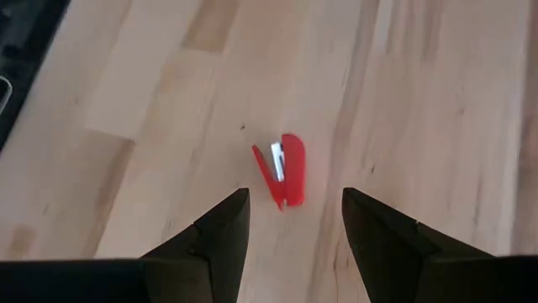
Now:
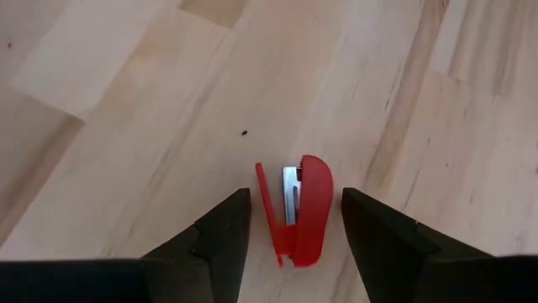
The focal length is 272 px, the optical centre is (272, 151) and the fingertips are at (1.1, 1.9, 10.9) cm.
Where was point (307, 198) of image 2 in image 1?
[289, 162]
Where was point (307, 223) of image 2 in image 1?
[291, 179]
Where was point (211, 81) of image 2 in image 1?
[213, 96]
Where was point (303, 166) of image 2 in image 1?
[283, 142]
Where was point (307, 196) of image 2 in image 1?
[289, 161]
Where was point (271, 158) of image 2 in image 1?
[263, 140]
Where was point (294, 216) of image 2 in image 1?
[283, 174]
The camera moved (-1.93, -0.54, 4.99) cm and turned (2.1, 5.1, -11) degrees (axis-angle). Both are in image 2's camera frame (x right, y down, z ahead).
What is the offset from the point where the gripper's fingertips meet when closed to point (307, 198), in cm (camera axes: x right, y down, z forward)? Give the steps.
Same point in image 1: (289, 162)
Lens distortion: small
With the camera's turn undone = (289, 162) rotated by (-2.1, -5.1, 11) degrees = (262, 173)
Parallax in x = 262 − 307 = -45 px
Pixels from centre = 262 − 272 = -10 px
Depth = (focal length × move right − pixels from centre × move ahead) / parallax = (272 × (-1.93) − (-10) × 4.99) / (-45) = (-524.96 − (-49.9)) / (-45) = -475.06 / (-45) = 10.6 cm
Right of the camera = (x − centre x) × depth / focal length = (307 − 272) × 10.6 / 272 = 1.4 cm
Down from the camera = (y − centre y) × depth / focal length = (198 − 151) × 10.6 / 272 = 1.8 cm
Offset = (right, down, depth) − fingertips = (1.4, 1.8, 10.6) − (1.1, 1.9, 10.9) = (0.3, -0.1, -0.3) cm
Would closing now pinch that exact spot? yes
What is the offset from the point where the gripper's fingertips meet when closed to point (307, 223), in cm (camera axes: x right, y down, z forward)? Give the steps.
Same point in image 1: (291, 179)
Lens distortion: small
With the camera's turn undone = (291, 179) rotated by (-2.1, -5.1, 11) degrees = (260, 190)
Parallax in x = 260 − 307 = -47 px
Pixels from centre = 260 − 272 = -12 px
Depth = (focal length × move right − pixels from centre × move ahead) / parallax = (272 × (-1.93) − (-12) × 4.99) / (-47) = (-524.96 − (-59.88)) / (-47) = -465.08 / (-47) = 9.9 cm
Right of the camera = (x − centre x) × depth / focal length = (307 − 272) × 9.9 / 272 = 1.3 cm
Down from the camera = (y − centre y) × depth / focal length = (223 − 151) × 9.9 / 272 = 2.6 cm
Offset = (right, down, depth) − fingertips = (1.3, 2.6, 9.9) − (1.1, 1.9, 10.9) = (0.2, 0.7, -1.0) cm
Would closing now pinch that exact spot? yes
